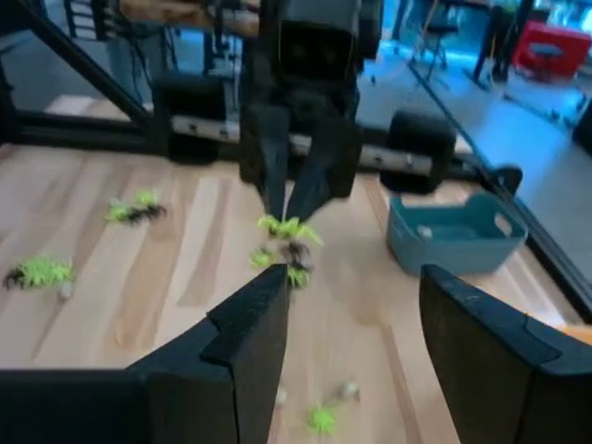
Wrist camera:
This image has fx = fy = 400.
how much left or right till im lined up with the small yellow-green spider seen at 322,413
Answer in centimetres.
Left by 1.2cm.
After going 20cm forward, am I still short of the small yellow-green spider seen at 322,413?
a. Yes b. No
b. No
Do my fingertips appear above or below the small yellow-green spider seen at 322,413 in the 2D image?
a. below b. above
b. above
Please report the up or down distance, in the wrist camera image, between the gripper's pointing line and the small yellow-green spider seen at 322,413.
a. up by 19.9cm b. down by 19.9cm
b. down by 19.9cm
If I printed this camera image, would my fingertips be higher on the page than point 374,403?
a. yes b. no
a. yes
